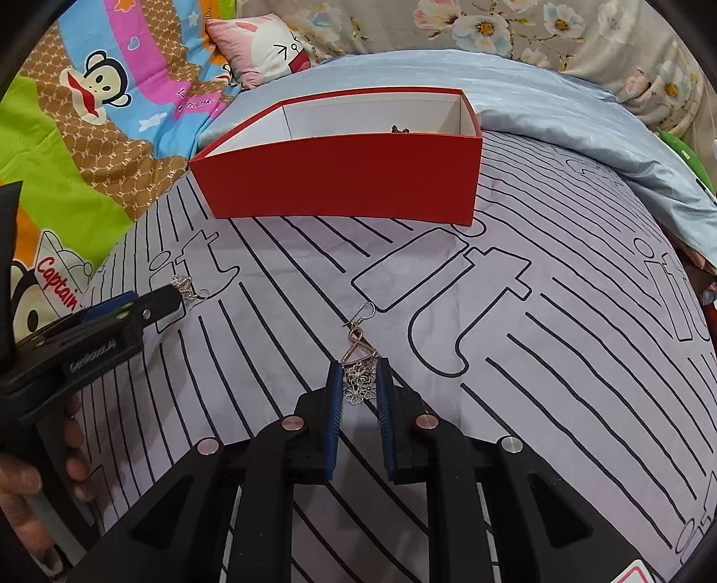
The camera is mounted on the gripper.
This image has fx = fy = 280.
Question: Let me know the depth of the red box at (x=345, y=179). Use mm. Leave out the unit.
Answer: 173

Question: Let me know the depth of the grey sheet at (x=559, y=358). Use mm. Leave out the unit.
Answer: 115

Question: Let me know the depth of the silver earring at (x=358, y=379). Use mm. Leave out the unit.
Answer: 129

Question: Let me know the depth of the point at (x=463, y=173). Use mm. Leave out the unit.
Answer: 149

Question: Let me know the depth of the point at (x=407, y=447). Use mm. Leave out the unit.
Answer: 68

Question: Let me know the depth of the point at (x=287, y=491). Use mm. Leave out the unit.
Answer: 53

